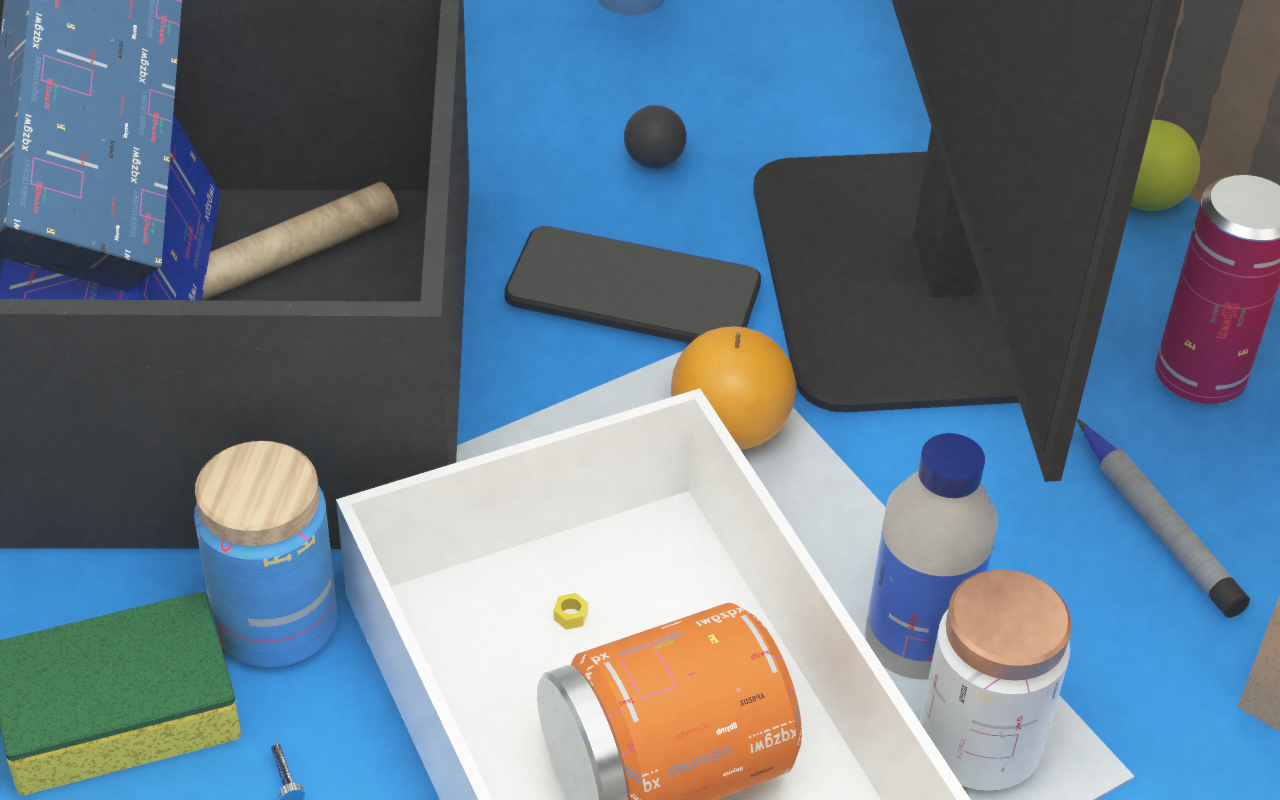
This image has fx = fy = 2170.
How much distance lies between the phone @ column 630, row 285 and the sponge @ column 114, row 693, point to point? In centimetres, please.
40.8
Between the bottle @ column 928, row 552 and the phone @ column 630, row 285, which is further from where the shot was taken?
phone
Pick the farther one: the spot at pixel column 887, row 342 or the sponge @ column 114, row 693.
spot at pixel column 887, row 342
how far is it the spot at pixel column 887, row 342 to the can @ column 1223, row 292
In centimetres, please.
19.3
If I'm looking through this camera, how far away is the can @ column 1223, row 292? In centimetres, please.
118.3
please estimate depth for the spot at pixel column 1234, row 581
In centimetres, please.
113.7
